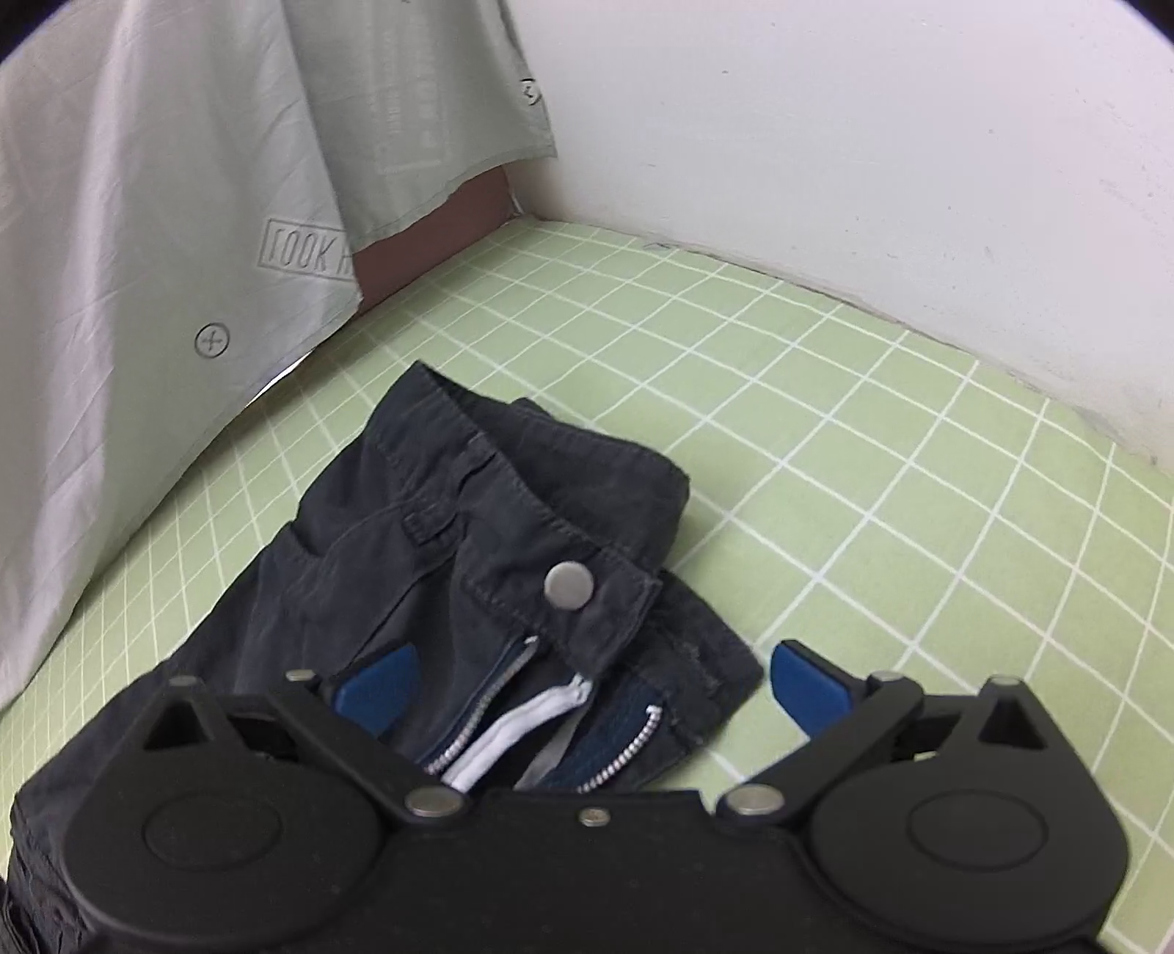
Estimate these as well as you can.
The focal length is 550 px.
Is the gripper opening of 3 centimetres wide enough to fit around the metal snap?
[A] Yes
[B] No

[A]

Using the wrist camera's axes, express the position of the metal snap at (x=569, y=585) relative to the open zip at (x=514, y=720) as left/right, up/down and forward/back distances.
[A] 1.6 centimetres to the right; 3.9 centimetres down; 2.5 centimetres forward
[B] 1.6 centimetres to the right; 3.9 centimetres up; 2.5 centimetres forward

[B]

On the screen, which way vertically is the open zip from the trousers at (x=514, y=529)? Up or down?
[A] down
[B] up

[A]

